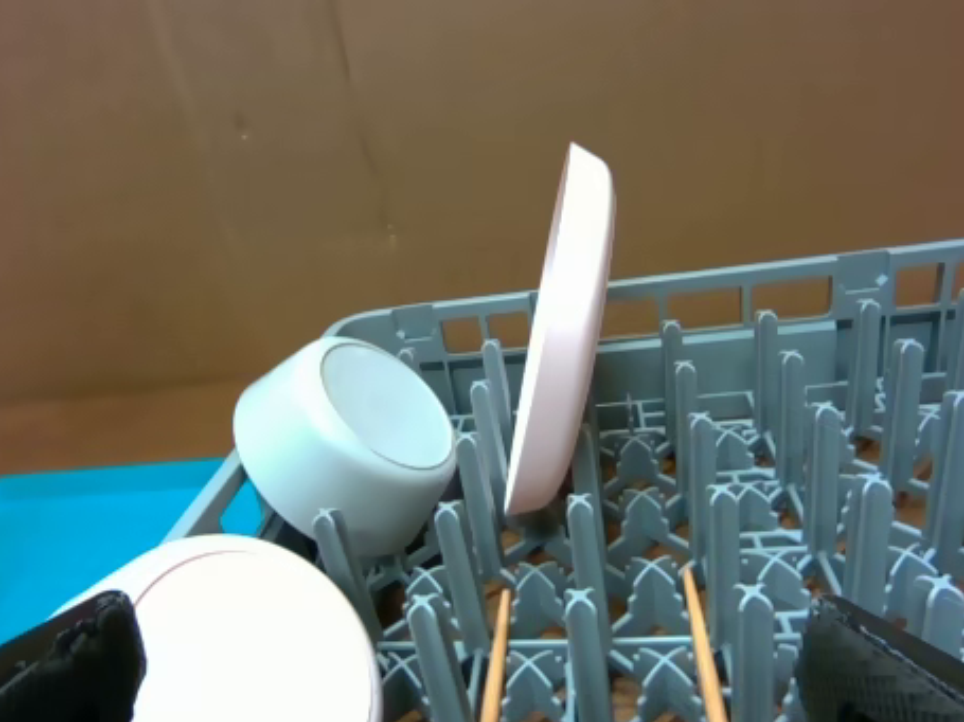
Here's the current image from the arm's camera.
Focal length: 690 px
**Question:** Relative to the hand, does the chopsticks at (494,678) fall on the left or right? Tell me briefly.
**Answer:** Right, that's it.

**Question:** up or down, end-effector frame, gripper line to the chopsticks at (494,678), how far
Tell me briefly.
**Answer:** That's 16.1 cm down, gripper frame.

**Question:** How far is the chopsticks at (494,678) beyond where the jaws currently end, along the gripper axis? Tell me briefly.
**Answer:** Looks like 13.6 cm.

